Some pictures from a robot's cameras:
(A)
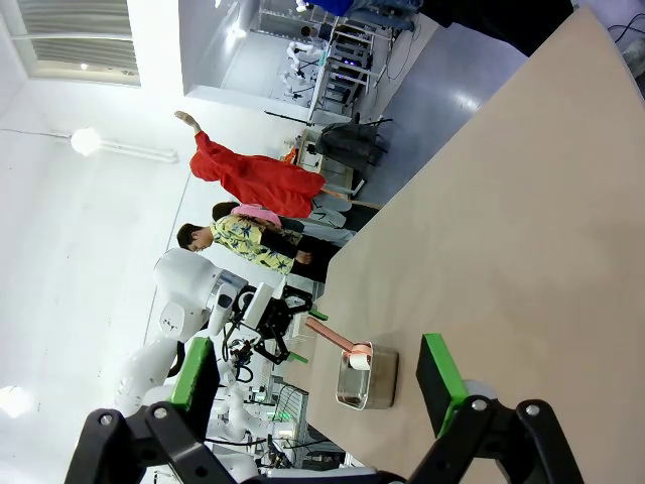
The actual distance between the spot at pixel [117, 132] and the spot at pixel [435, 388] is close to 16.7 feet.
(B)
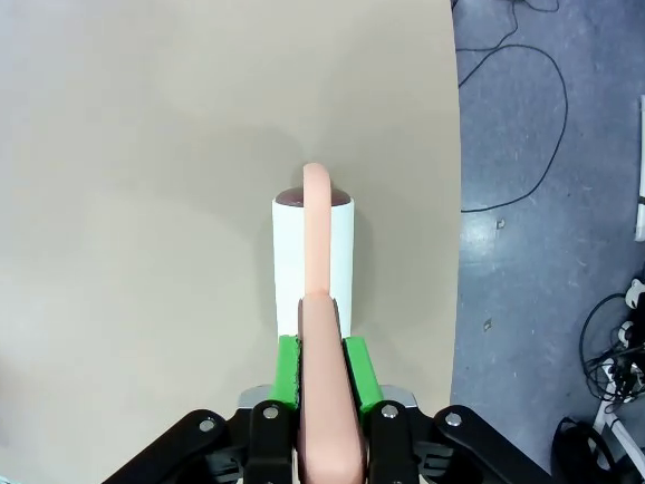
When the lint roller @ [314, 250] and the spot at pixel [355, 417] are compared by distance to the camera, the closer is the spot at pixel [355, 417].
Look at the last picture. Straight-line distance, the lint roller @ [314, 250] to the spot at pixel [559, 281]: 3.4 feet.
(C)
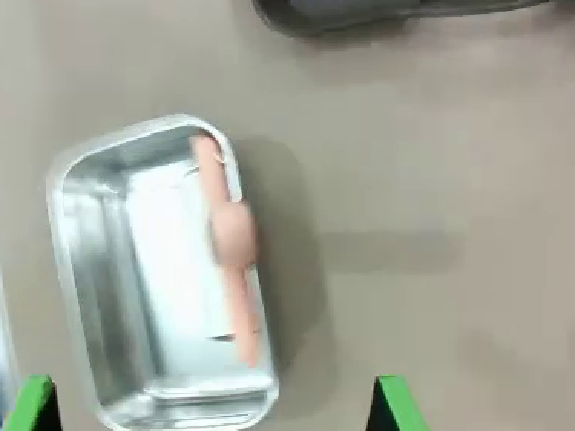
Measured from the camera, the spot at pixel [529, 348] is 1.0 feet away.
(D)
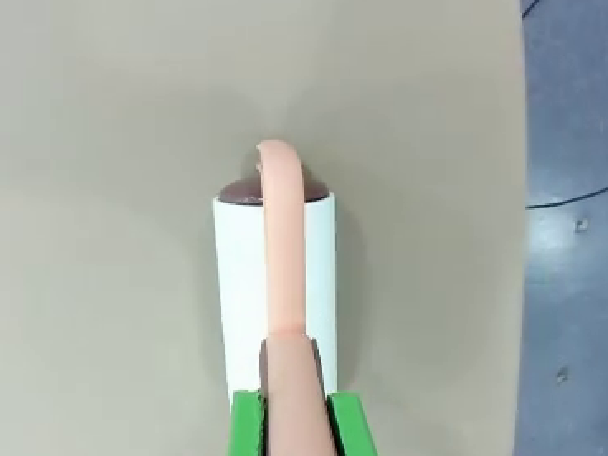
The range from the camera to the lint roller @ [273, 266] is 0.6 feet.
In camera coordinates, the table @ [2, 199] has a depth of 0.8 feet.
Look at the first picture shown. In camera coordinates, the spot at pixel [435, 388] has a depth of 0.4 feet.
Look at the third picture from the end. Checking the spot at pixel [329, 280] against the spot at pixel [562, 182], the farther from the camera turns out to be the spot at pixel [562, 182].
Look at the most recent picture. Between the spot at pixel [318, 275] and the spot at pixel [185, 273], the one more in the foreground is the spot at pixel [318, 275].
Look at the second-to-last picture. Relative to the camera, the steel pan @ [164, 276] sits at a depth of 1.2 feet.
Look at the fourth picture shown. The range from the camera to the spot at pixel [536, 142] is 3.0 feet.
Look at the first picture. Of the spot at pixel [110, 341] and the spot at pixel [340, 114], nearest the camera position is the spot at pixel [110, 341].
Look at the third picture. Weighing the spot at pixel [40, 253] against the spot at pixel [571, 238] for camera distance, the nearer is the spot at pixel [571, 238].
